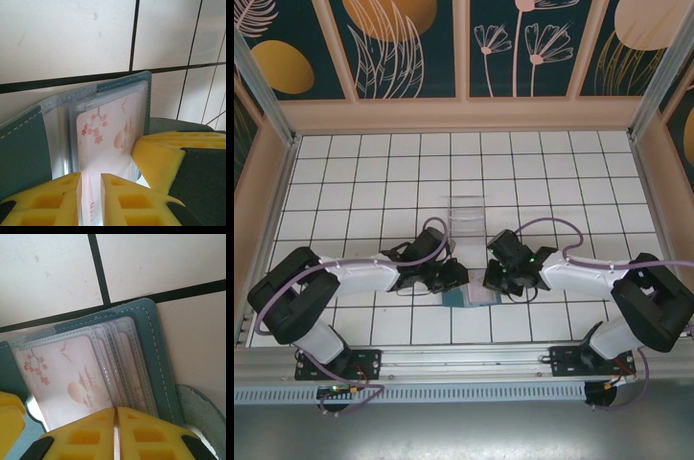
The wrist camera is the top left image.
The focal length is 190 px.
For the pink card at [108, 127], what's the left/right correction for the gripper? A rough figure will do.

It comes to 1 centimetre right.

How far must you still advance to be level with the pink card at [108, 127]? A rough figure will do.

About 3 centimetres along the axis.

